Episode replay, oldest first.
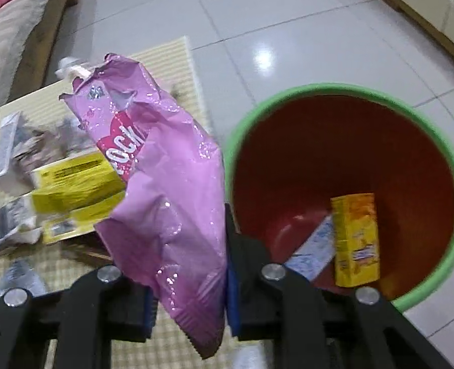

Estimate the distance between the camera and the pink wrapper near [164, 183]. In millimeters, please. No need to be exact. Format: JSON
{"value_mm": 101}
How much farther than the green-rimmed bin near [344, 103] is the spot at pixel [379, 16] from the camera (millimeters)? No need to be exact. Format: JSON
{"value_mm": 715}
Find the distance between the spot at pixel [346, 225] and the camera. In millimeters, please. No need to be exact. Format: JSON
{"value_mm": 402}
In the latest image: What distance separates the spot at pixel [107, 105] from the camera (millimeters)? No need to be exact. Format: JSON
{"value_mm": 136}
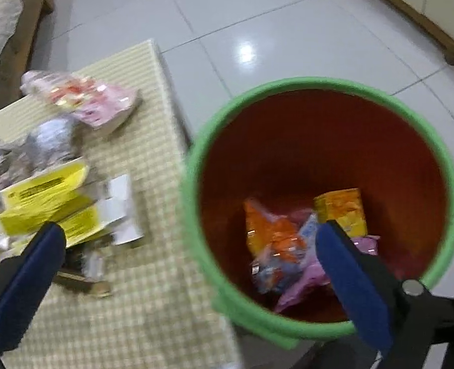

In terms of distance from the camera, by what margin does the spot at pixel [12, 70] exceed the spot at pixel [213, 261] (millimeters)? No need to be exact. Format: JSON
{"value_mm": 641}
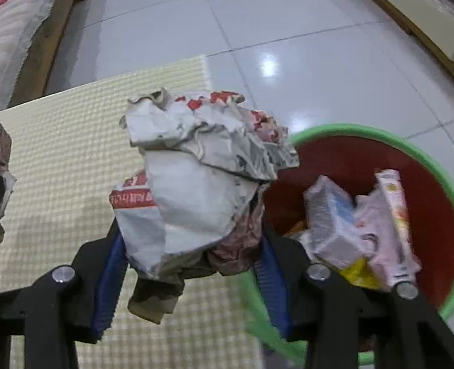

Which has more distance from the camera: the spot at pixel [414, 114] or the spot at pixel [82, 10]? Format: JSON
{"value": "spot at pixel [82, 10]"}
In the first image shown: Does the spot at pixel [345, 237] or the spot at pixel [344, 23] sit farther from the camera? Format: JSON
{"value": "spot at pixel [344, 23]"}
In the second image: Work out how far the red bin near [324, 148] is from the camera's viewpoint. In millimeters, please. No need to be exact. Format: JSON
{"value_mm": 360}
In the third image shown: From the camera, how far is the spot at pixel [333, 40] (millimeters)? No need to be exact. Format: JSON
{"value_mm": 1075}
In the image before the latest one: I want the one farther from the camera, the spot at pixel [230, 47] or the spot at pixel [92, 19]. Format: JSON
{"value": "spot at pixel [92, 19]"}
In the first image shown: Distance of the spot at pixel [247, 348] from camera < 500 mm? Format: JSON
{"value": true}
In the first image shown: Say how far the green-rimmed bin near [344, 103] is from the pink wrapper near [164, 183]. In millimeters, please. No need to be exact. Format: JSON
{"value_mm": 280}
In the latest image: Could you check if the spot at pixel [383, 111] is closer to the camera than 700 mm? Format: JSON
{"value": false}
